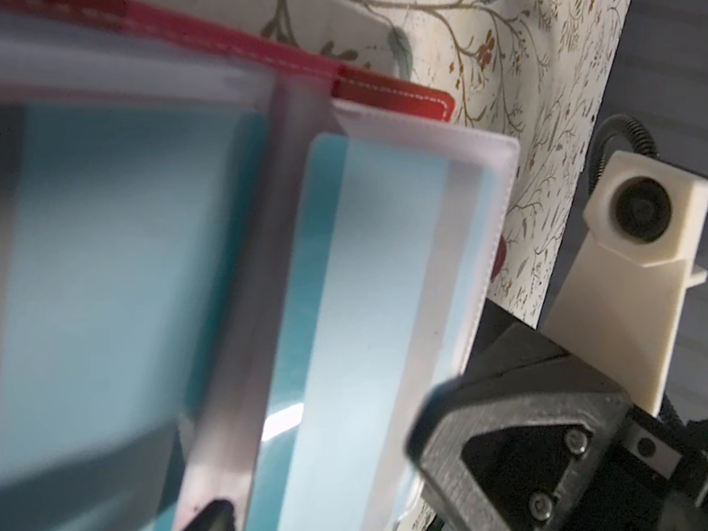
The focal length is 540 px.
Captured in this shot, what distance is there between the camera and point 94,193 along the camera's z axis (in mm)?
74

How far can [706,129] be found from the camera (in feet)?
1.81

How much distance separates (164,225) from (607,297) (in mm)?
160

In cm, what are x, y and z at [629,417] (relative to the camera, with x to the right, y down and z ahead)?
(9.6, 4.9, 17.9)

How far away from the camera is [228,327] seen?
0.10 m

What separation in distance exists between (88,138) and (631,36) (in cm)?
66.1

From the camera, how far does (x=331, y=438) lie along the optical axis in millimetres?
110

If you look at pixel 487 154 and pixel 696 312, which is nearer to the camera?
pixel 487 154

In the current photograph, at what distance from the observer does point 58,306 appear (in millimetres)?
76

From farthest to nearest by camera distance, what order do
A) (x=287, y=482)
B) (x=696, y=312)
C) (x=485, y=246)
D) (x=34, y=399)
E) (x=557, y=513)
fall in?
(x=696, y=312), (x=557, y=513), (x=485, y=246), (x=287, y=482), (x=34, y=399)

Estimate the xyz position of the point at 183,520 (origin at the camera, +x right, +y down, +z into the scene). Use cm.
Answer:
(-3.0, 4.3, 10.9)

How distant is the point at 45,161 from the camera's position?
0.07 m

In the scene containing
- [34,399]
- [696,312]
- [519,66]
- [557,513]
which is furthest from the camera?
[696,312]

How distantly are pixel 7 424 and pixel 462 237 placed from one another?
0.08 meters

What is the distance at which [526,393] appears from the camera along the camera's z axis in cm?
14.5

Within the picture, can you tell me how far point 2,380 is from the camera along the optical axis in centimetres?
7.4

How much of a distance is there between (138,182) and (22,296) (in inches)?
0.71

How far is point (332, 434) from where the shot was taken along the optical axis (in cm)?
11.0

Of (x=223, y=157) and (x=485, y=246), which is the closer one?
(x=223, y=157)

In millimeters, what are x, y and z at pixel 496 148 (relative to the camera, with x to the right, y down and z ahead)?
(33, -25, 117)

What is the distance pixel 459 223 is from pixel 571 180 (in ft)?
1.57

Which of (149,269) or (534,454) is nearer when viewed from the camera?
(149,269)
